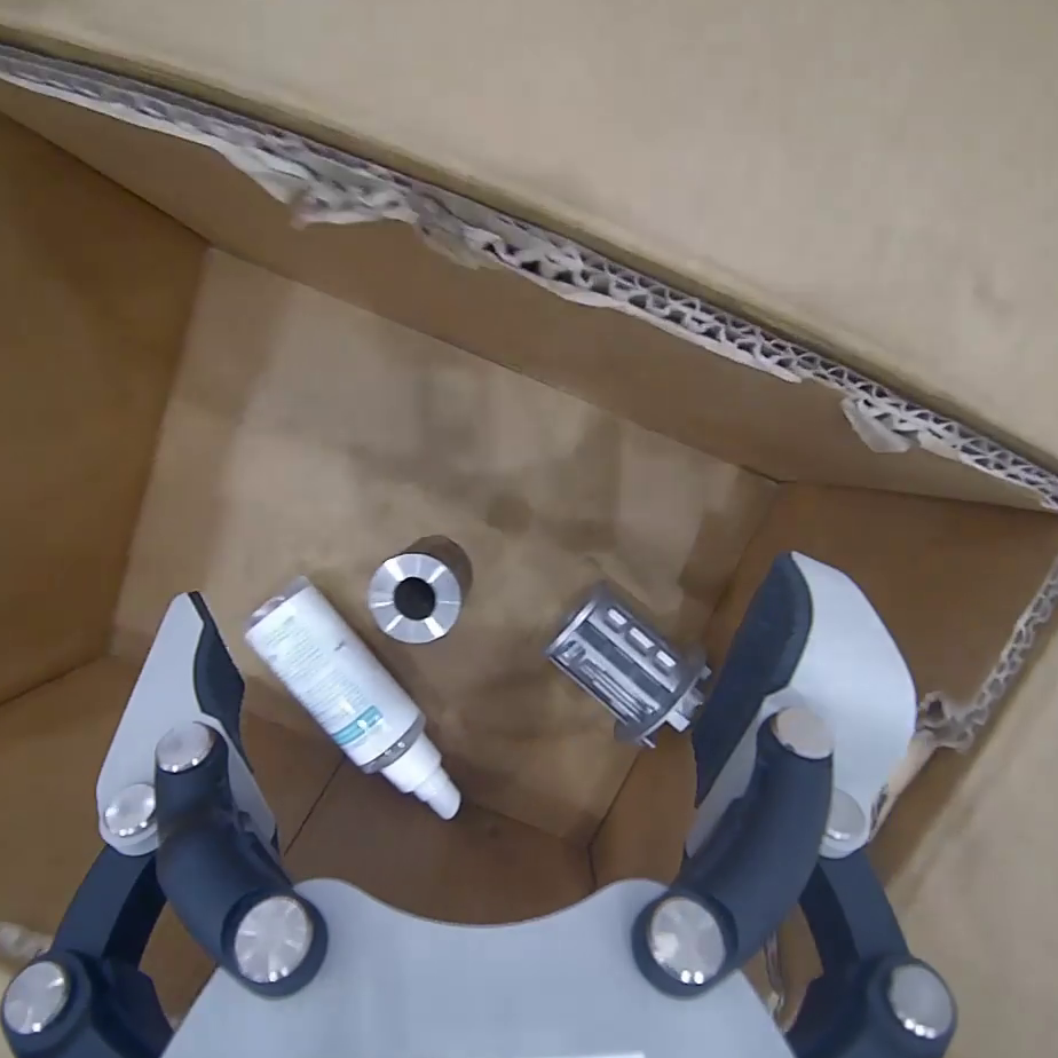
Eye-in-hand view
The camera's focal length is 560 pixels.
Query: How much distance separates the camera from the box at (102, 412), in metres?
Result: Estimated at 0.236 m.
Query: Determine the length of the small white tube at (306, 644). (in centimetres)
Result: Estimated 13.8 cm.
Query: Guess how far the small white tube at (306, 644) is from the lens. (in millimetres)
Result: Close to 255 mm.
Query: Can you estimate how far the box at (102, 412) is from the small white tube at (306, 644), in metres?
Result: Roughly 0.133 m.
